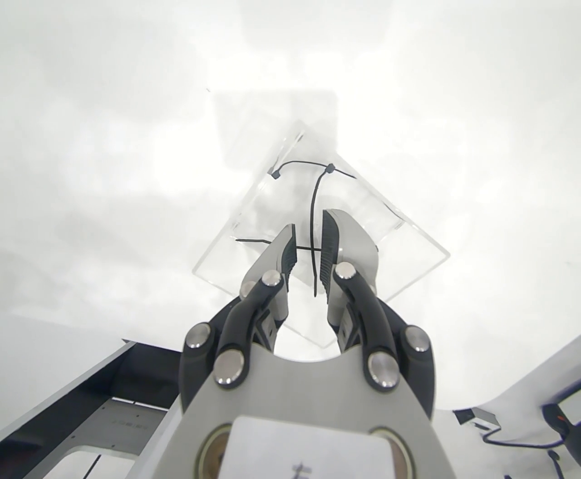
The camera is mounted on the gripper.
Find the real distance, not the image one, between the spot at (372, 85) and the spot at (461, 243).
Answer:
0.123 m
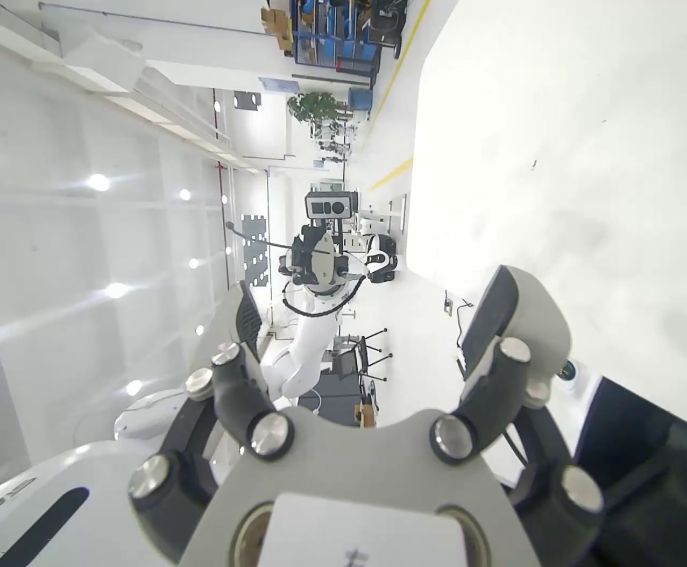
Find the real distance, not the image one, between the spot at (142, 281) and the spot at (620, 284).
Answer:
6.441 m
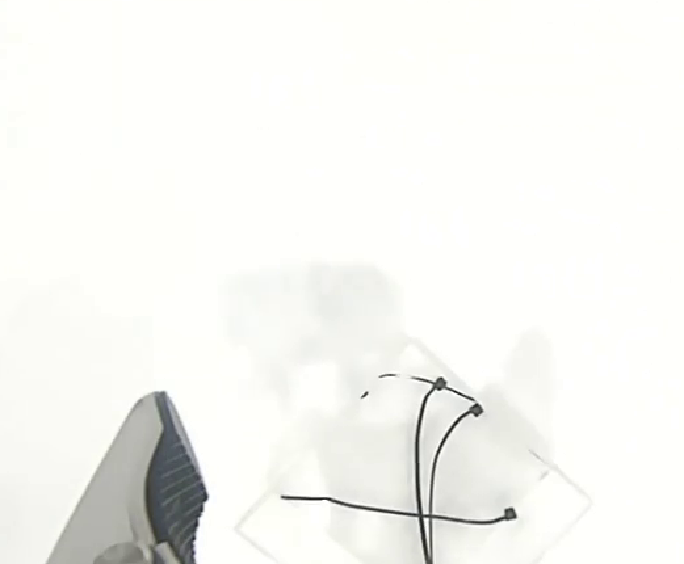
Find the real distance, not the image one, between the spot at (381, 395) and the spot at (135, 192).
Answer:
0.124 m
